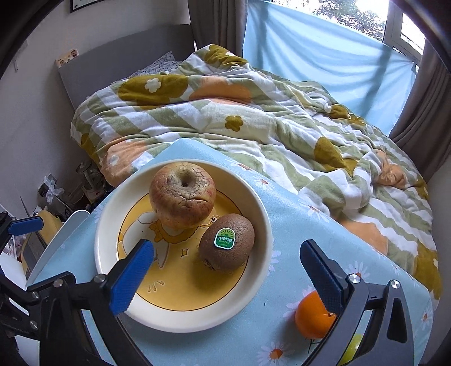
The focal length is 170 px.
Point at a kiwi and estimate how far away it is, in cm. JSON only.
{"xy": [218, 258], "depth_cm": 14.9}
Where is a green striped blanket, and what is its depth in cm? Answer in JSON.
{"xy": [285, 130], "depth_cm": 55.5}
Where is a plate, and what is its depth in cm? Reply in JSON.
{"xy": [180, 296], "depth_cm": 15.3}
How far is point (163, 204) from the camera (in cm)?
15.0
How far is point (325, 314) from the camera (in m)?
0.11
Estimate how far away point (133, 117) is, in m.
0.59
